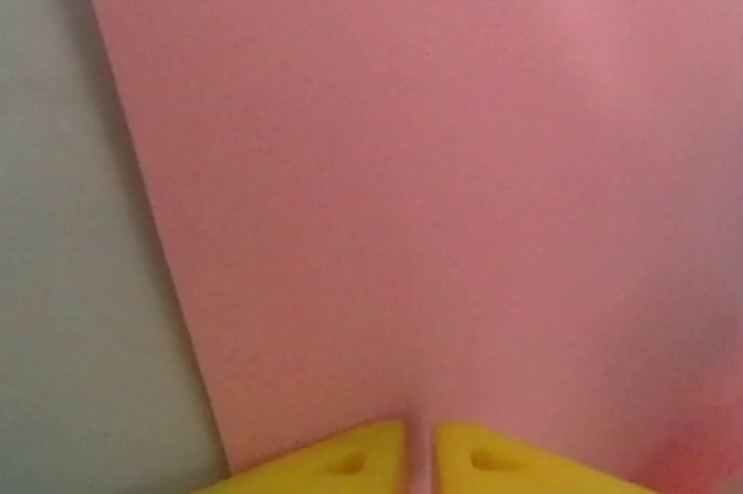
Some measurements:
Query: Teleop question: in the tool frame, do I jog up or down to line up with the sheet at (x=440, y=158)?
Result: up
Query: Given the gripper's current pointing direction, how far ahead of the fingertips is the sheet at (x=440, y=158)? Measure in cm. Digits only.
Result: 1.2
